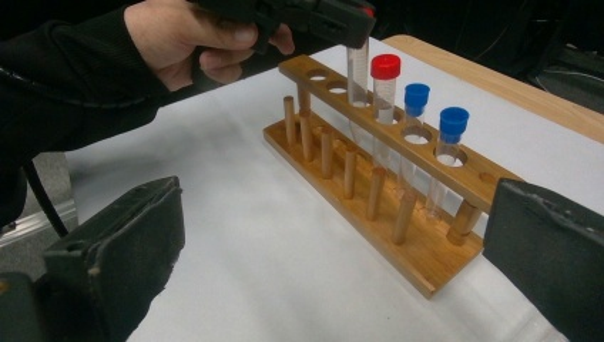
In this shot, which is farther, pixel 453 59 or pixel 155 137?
pixel 453 59

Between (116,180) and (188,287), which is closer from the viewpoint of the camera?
(188,287)

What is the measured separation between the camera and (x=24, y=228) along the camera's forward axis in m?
1.11

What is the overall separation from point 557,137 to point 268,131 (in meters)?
0.33

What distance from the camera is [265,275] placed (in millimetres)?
251

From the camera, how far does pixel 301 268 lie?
254mm

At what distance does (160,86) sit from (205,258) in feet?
0.50

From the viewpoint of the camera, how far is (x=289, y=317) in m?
0.23

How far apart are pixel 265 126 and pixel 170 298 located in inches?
8.77

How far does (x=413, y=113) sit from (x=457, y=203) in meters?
0.12

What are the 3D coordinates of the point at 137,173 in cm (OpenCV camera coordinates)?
(-18.2, 0.3, 34.3)

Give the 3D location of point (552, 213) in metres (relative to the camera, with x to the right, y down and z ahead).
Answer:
(0.055, 0.009, 0.067)

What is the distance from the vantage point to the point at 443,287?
23.7cm

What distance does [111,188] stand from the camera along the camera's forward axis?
1.075 feet

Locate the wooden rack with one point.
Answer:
[398, 193]

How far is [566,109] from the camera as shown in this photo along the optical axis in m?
0.42

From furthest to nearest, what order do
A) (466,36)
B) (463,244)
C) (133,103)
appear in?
(466,36) > (133,103) > (463,244)

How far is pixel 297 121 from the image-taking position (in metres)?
0.35
